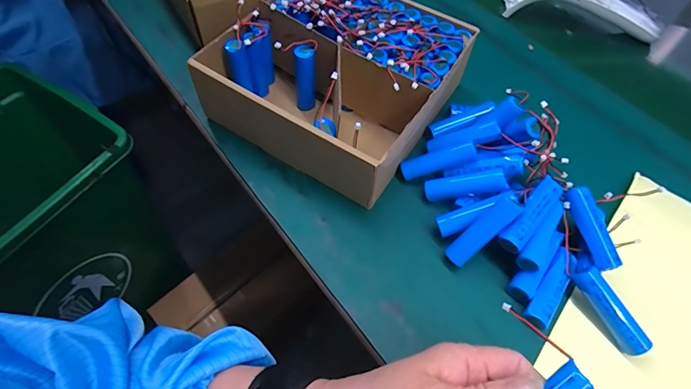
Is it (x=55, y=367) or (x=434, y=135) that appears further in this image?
(x=434, y=135)

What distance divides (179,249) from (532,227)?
98.0 centimetres

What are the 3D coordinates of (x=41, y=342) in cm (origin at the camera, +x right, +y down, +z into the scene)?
(-17.4, 8.4, 22.8)

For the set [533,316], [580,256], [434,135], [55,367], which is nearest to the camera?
[55,367]

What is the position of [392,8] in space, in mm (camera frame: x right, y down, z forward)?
(47, -186, 400)

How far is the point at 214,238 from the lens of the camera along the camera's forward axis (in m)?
1.084

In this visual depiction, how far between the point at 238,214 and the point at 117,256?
15.69 inches

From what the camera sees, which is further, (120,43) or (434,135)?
(120,43)

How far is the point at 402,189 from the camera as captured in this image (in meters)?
0.371

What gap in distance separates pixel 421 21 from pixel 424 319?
278 mm

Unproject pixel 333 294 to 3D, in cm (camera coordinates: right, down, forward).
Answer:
(-0.9, 7.9, 31.8)

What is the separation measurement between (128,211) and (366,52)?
72.1 centimetres

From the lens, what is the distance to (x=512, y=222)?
0.307 meters

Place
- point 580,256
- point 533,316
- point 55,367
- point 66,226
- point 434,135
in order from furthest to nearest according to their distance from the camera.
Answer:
point 66,226 → point 434,135 → point 580,256 → point 533,316 → point 55,367

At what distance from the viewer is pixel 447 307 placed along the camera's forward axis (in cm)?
31.1

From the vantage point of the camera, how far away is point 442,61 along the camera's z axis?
36.4 centimetres

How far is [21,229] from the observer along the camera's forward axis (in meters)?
0.510

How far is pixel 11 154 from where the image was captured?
2.378ft

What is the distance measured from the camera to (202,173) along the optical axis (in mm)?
1245

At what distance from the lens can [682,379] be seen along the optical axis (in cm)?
29.2

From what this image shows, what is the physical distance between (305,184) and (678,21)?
1.721 metres

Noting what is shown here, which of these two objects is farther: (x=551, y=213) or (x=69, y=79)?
(x=69, y=79)

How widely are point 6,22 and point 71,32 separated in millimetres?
102
